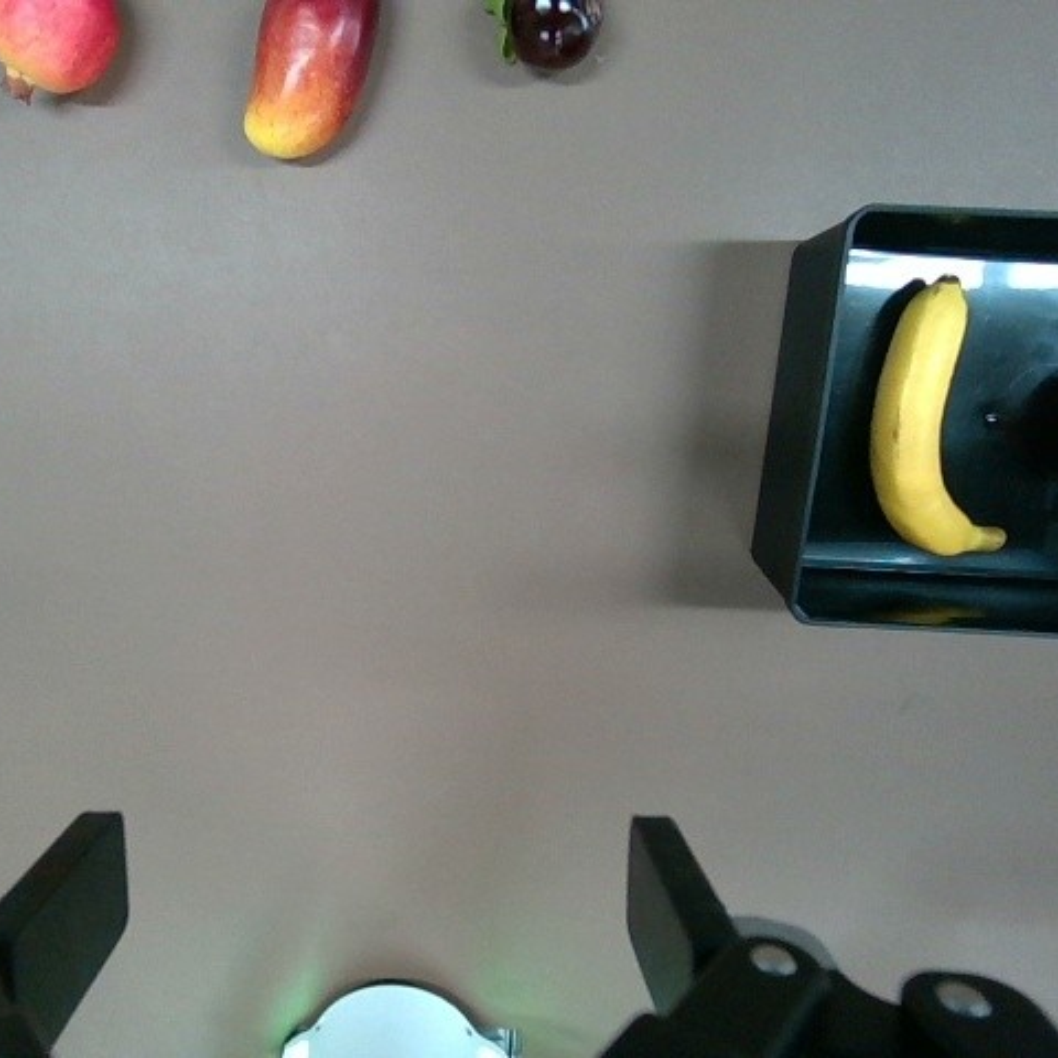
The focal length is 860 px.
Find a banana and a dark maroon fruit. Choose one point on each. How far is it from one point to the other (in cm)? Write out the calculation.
Banana: at (924, 516), depth ≈ 55.8 cm
Dark maroon fruit: at (547, 49), depth ≈ 49.9 cm
Gap in the image plane ≈ 37.5 cm
Depth gap = 55.8 - 49.9 = 5.9 cm
Total distance = sqrt(gap in the image plane^2 + depth gap^2) = sqrt(37.5^2 + 5.9^2) = 38.0 cm
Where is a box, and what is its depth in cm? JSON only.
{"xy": [1043, 276], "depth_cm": 56.2}
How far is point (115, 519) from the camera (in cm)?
62.3
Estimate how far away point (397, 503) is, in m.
0.613
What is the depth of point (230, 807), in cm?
67.7
